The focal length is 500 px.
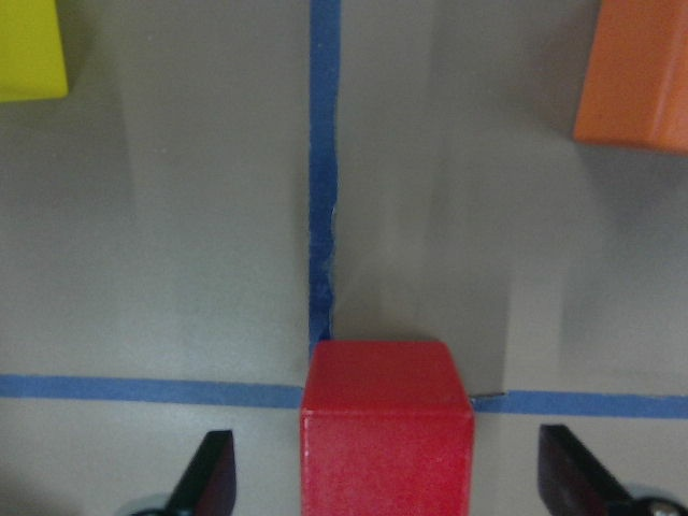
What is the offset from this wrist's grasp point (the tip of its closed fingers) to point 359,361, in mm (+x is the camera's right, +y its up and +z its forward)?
(-7, 23, 8)

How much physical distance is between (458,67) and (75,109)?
0.129m

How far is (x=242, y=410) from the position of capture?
195 millimetres

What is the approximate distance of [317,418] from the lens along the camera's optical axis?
14.0cm

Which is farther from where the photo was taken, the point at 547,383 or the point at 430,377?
the point at 547,383

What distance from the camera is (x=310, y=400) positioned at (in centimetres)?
14.5

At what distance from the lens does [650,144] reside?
0.394ft

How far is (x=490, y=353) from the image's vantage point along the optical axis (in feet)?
0.607

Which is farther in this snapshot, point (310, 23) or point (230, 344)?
point (230, 344)

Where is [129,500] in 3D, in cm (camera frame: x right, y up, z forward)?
(-9.0, -10.1, 20.8)

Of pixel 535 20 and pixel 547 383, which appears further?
pixel 547 383

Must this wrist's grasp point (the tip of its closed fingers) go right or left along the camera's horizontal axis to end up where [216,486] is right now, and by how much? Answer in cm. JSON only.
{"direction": "left", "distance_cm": 4.5}

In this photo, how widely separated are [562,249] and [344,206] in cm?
7.8

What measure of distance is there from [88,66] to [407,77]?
106 mm

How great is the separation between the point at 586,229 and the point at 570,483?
0.283 feet

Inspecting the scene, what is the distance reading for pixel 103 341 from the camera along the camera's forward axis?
0.626 feet

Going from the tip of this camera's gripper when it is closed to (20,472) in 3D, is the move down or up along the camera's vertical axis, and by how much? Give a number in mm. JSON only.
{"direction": "down", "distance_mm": 32}

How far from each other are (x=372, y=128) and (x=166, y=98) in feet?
0.230

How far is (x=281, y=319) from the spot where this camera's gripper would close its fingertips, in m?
0.056

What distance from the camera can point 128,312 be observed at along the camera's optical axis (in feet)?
0.615

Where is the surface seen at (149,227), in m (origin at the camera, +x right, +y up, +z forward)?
(-0.070, 0.011, 0.179)

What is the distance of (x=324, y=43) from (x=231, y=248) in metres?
0.076

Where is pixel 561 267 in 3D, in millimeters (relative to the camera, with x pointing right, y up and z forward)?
(76, -3, 176)

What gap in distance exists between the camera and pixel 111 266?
183mm

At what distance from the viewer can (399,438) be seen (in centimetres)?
13.9
